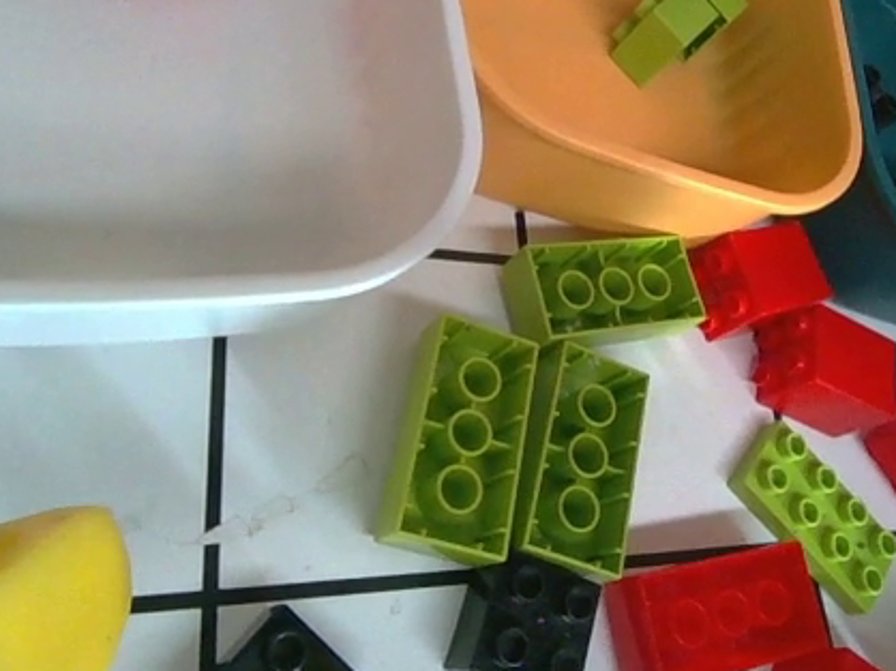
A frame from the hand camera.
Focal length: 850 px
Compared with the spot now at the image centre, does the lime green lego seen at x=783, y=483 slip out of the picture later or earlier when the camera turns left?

earlier

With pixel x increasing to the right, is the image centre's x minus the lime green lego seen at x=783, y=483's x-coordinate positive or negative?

negative

